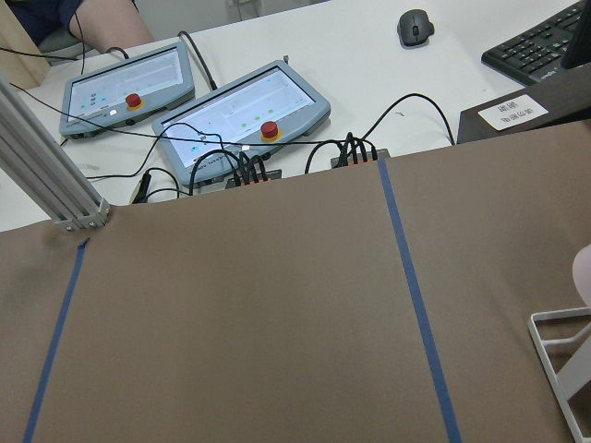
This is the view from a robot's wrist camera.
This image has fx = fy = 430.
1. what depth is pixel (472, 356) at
Roughly 381 mm
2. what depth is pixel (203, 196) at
Roughly 571 mm
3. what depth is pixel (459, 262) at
Roughly 440 mm
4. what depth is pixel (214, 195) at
Roughly 569 mm
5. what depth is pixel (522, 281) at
Roughly 415 mm
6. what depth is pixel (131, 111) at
Roughly 873 mm
